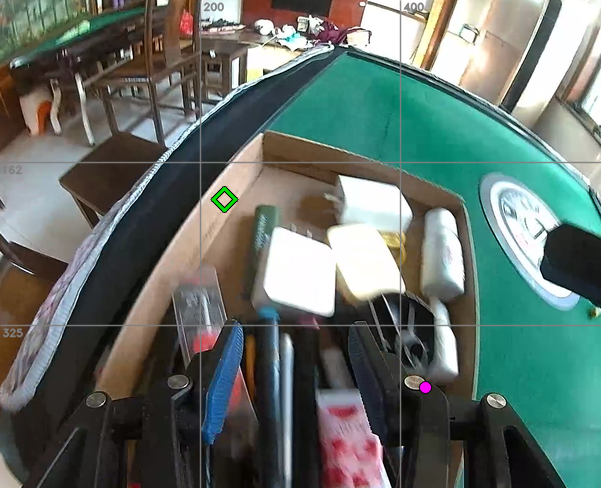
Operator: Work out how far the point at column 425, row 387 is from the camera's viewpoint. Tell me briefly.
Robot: From the lens, the point at column 425, row 387 is about 2.6 inches away.
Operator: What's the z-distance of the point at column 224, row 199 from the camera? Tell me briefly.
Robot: In this image, the depth of the point at column 224, row 199 is roughly 8.0 inches.
